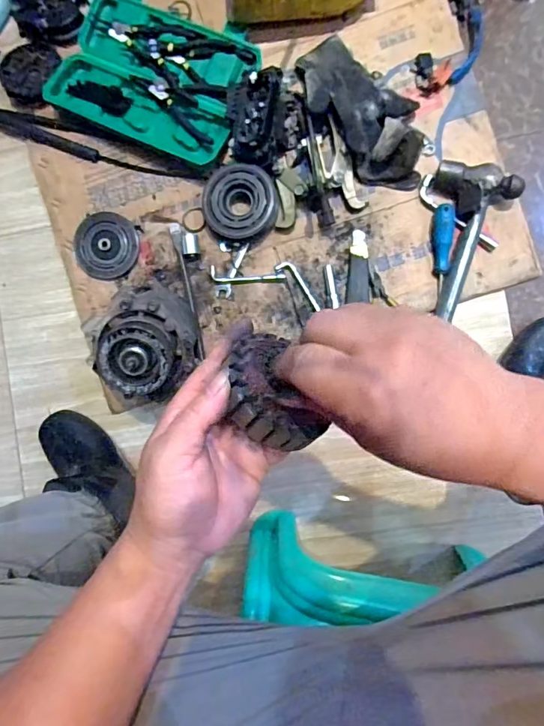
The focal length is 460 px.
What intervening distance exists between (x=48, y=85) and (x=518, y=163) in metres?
0.740

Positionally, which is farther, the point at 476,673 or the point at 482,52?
the point at 482,52

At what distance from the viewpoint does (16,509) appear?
0.489 m

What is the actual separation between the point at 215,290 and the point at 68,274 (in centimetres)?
24.8

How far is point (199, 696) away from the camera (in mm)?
337

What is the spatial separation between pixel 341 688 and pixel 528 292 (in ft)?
1.963

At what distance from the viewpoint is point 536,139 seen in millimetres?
697

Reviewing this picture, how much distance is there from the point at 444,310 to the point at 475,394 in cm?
50.1

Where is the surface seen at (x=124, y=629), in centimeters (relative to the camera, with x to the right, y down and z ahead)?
(-8.3, 15.0, 26.1)

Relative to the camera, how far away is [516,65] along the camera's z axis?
70.2cm

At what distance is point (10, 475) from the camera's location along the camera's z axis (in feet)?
2.531

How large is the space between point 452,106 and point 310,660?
29.35 inches

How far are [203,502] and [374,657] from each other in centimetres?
19.3

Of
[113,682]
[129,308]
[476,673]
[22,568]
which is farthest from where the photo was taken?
[129,308]

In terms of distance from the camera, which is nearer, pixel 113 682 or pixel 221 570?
pixel 113 682

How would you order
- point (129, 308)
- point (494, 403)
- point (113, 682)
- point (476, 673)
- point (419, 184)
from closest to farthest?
point (494, 403), point (113, 682), point (476, 673), point (129, 308), point (419, 184)

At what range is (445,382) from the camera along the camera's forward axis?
208 mm

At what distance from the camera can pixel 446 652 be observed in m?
0.324

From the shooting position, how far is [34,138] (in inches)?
30.75

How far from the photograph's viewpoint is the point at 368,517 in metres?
0.712

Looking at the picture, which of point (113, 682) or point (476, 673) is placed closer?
point (113, 682)

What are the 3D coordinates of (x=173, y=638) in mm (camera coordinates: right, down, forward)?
(-74, 208, 350)

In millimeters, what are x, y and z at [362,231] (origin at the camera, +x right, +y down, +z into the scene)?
(138, -201, 710)
